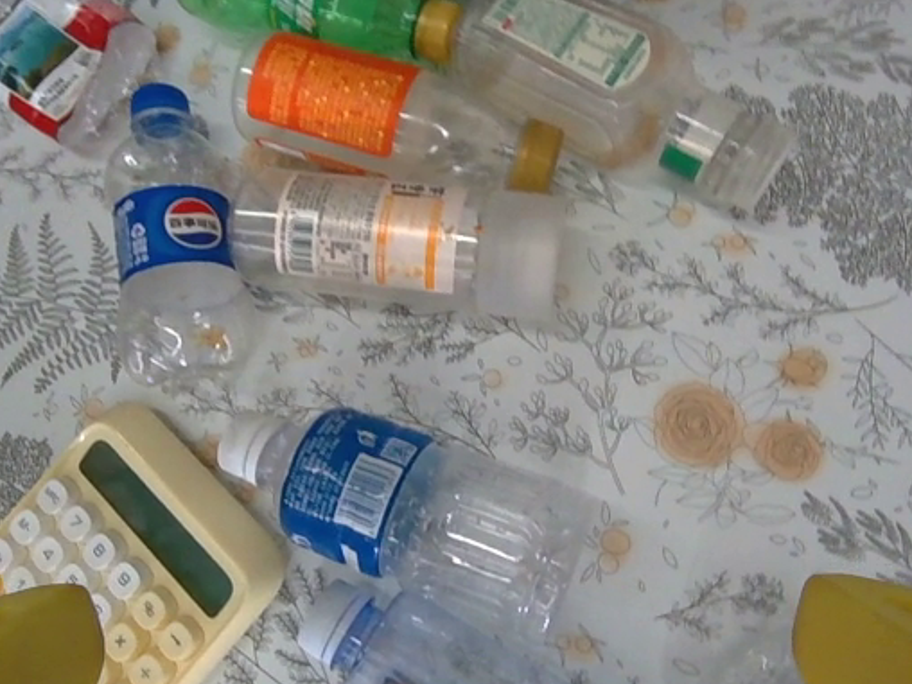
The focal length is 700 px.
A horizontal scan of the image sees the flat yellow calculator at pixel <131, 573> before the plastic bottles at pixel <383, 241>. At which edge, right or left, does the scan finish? right
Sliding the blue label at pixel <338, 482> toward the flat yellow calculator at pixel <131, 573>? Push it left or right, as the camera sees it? left
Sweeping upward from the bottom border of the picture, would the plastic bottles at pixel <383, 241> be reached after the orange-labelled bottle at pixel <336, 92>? no
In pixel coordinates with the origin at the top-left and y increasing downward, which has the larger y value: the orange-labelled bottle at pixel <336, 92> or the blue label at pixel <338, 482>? the blue label
